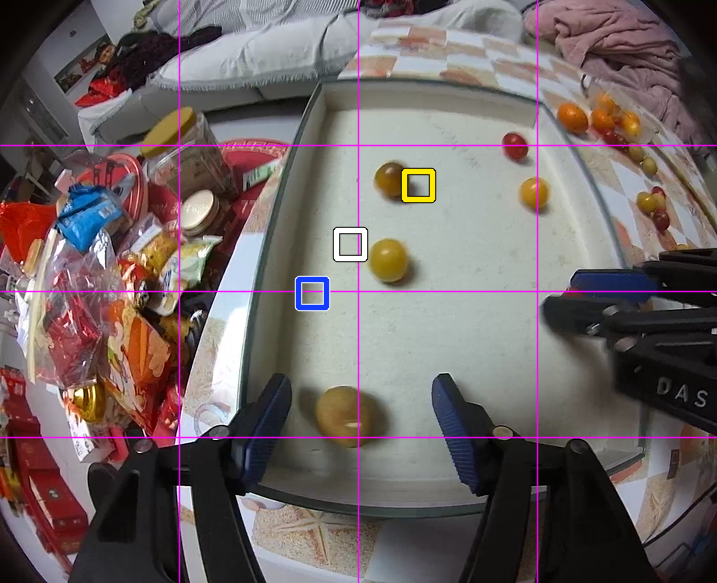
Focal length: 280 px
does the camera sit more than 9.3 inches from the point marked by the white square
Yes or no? no
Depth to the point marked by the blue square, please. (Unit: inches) 5.9
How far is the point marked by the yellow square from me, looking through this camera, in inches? 6.7
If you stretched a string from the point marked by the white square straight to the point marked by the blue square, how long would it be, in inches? 1.4
